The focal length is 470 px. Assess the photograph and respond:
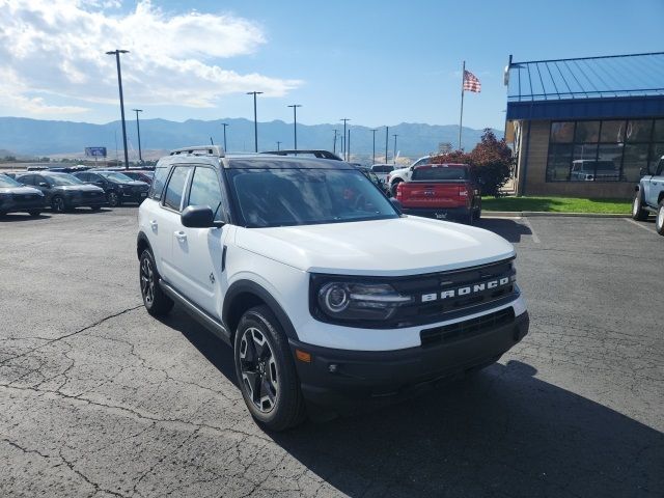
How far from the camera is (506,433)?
3.17 m

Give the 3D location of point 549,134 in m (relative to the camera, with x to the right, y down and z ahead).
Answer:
(9.75, -5.14, 20.95)

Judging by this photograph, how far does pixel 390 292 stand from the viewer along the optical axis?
2.71m

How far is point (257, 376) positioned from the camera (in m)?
3.29

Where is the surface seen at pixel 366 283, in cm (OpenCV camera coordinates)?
(20, 20, 270)

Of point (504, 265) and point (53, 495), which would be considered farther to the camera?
point (504, 265)

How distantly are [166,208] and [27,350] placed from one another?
1.95 m

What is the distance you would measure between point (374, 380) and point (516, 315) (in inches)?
50.7

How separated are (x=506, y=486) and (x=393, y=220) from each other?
7.22 feet

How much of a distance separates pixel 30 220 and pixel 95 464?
53.2ft

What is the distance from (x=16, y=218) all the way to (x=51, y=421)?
16.5 metres

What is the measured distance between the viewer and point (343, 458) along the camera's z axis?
2932mm

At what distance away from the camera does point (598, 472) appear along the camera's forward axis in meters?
2.77

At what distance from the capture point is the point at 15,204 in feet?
53.1

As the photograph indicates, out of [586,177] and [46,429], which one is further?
[586,177]

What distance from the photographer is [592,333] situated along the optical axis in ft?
16.6

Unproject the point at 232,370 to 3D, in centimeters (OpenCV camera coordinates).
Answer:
(-89, 109, 419)

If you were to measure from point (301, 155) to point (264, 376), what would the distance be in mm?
2755

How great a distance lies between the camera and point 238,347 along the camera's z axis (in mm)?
3393

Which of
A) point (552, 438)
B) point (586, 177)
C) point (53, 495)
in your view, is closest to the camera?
point (53, 495)

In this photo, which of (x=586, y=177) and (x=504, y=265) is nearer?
(x=504, y=265)

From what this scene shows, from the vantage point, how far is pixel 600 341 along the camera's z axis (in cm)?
482

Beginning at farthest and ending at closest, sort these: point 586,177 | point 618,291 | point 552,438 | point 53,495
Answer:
point 586,177 → point 618,291 → point 552,438 → point 53,495
